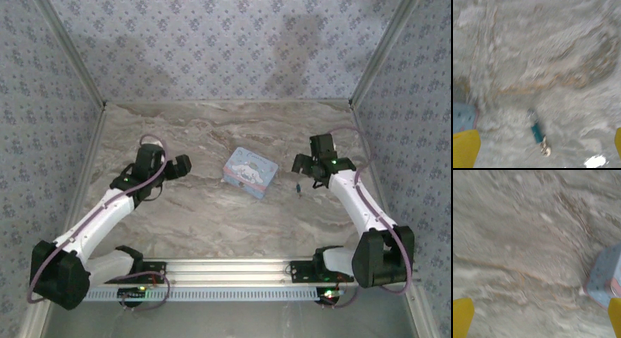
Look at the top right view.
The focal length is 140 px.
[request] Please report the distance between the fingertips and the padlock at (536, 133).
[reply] 11.8 cm
